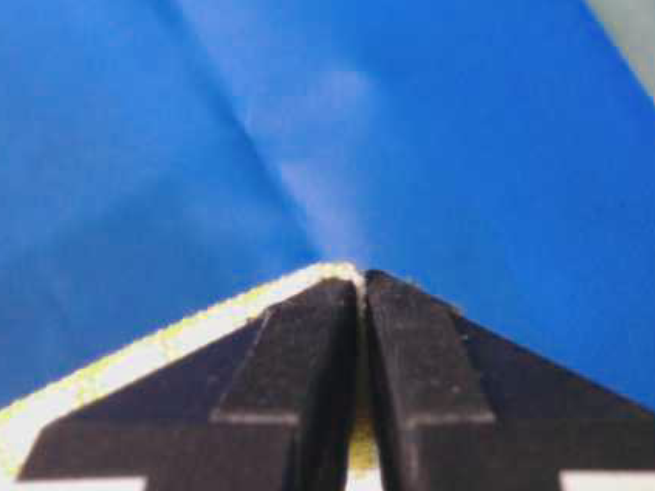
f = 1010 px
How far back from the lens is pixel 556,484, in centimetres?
7.7 centimetres

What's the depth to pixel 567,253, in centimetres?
30.2 centimetres

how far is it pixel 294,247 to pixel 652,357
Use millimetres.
110 millimetres

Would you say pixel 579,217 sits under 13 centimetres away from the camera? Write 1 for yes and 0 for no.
0

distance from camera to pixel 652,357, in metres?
0.290 metres

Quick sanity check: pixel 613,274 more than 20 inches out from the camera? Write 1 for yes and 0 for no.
0

